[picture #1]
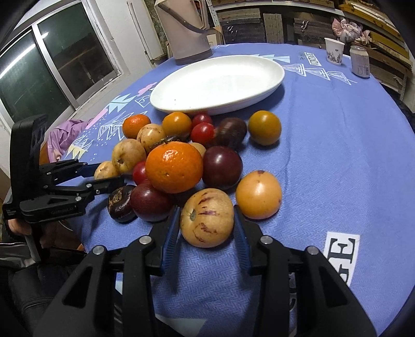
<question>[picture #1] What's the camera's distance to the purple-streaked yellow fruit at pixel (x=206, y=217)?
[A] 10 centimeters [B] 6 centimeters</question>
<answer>A</answer>
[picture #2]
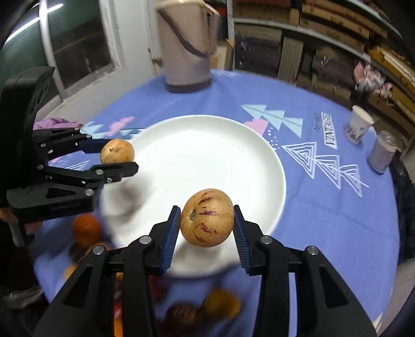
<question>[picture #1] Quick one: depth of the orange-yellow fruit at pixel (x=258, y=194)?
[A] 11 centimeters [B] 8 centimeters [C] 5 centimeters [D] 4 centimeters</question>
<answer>A</answer>
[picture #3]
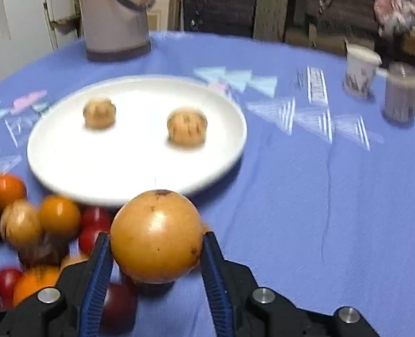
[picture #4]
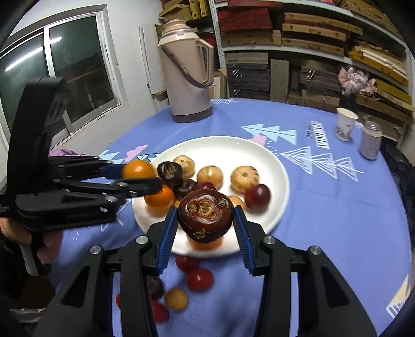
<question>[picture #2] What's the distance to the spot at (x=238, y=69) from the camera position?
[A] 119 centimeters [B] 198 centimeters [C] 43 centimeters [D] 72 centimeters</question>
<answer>A</answer>
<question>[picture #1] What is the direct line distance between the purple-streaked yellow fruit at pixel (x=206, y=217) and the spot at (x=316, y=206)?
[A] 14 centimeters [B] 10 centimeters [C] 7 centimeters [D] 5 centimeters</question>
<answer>B</answer>
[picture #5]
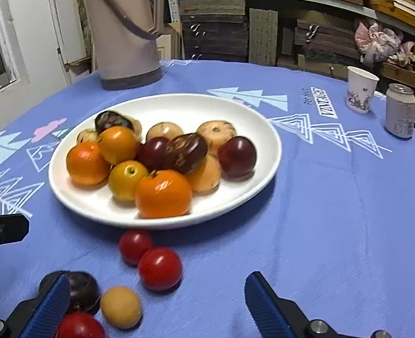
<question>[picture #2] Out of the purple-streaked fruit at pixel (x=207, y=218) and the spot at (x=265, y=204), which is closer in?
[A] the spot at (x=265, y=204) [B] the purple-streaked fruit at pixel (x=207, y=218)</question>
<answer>B</answer>
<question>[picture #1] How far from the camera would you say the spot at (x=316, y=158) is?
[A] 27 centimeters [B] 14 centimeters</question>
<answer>B</answer>
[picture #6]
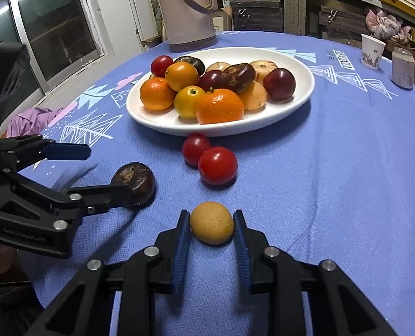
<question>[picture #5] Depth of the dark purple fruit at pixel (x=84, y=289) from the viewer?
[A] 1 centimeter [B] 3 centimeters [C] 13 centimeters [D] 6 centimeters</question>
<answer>C</answer>
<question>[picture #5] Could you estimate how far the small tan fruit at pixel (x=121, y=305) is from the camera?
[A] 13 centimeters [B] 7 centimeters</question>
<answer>A</answer>
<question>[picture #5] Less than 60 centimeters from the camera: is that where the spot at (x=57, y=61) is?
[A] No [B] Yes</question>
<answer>A</answer>
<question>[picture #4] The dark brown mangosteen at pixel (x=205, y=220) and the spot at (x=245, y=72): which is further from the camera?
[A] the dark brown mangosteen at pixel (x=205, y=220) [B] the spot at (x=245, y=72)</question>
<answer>B</answer>
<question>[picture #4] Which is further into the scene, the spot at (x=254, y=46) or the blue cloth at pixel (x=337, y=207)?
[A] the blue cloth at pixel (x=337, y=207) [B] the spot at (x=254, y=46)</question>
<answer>B</answer>
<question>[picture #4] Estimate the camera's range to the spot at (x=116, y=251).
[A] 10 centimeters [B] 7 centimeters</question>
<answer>B</answer>
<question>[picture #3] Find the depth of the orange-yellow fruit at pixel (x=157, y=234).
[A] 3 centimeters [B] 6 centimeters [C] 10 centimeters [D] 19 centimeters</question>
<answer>C</answer>
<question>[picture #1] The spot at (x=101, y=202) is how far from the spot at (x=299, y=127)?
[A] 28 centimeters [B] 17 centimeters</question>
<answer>A</answer>
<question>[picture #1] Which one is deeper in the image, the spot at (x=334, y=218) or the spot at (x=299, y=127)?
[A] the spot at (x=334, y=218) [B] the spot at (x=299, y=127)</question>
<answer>B</answer>
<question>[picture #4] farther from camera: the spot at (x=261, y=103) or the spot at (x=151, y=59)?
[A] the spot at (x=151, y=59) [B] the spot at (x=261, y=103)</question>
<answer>A</answer>
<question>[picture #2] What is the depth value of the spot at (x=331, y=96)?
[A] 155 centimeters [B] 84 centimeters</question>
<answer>B</answer>
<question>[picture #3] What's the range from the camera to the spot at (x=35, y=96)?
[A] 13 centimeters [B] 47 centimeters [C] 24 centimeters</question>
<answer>B</answer>
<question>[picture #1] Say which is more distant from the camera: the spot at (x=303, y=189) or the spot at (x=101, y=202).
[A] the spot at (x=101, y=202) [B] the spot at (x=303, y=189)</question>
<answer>A</answer>
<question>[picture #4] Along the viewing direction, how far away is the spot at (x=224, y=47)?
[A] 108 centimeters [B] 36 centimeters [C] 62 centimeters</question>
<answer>A</answer>
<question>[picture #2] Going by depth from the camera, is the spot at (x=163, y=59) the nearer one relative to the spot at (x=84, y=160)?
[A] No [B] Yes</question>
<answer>A</answer>
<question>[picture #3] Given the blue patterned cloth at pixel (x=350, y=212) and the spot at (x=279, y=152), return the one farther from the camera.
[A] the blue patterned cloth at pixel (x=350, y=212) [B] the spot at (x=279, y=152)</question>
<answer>B</answer>
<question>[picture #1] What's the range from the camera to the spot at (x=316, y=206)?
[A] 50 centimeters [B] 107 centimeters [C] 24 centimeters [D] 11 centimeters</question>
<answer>D</answer>
